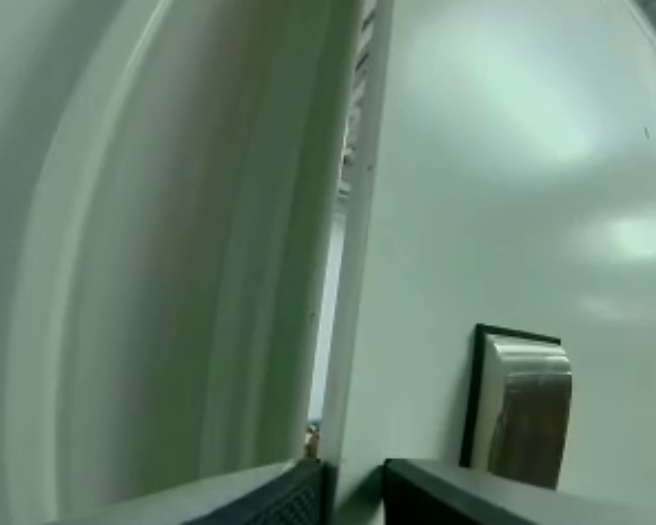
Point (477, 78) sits 0.139 meters from the camera.
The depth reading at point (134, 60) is 0.134 meters.
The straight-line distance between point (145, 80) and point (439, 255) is 0.148 meters.
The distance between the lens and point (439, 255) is 0.120 meters.
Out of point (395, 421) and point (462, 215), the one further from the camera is point (462, 215).
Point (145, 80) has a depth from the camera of 0.134 meters.
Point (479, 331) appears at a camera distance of 0.120 meters.
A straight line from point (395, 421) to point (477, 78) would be 0.152 meters long.
